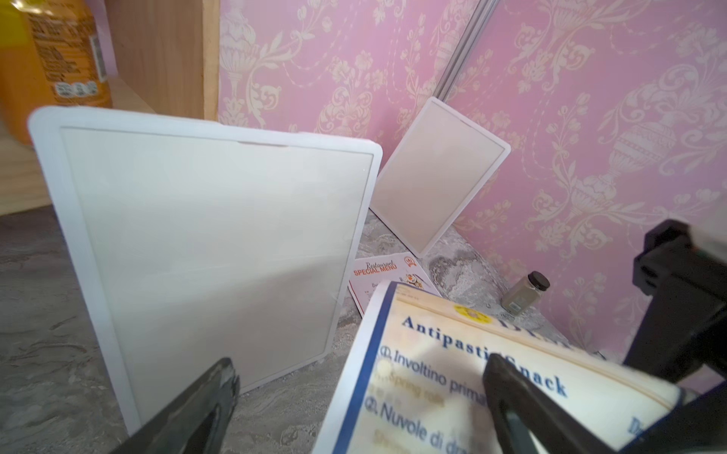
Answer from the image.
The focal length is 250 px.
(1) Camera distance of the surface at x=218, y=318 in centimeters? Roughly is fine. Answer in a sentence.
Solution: From the look of it, the surface at x=218, y=318 is 24 cm from the camera.
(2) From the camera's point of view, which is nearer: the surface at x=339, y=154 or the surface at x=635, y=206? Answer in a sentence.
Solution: Comparing the surface at x=339, y=154 with the surface at x=635, y=206, the nearer to the camera is the surface at x=339, y=154.
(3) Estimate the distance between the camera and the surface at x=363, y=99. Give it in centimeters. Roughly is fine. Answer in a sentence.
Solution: The depth of the surface at x=363, y=99 is 66 cm.
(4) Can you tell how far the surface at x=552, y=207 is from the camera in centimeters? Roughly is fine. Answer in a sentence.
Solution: The distance from the camera to the surface at x=552, y=207 is 66 cm.
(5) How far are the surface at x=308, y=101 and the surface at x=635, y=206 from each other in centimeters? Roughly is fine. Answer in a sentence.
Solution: Between the surface at x=308, y=101 and the surface at x=635, y=206, the distance is 75 cm.
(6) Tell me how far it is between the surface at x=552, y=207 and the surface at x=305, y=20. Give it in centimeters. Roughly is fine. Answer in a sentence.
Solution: A straight line from the surface at x=552, y=207 to the surface at x=305, y=20 would be 70 cm long.
